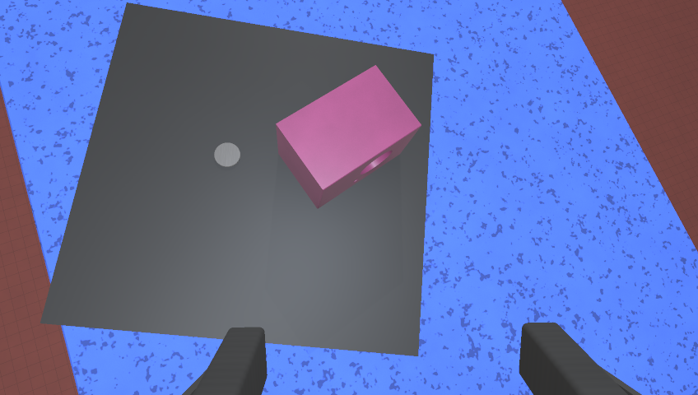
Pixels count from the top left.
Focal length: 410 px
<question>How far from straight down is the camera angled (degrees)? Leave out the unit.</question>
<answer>16</answer>
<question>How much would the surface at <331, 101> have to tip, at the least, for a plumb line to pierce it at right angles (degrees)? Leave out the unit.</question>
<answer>0</answer>
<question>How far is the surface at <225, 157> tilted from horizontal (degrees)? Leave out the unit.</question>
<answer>0</answer>
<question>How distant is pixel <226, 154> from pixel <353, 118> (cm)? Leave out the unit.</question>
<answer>12.2</answer>
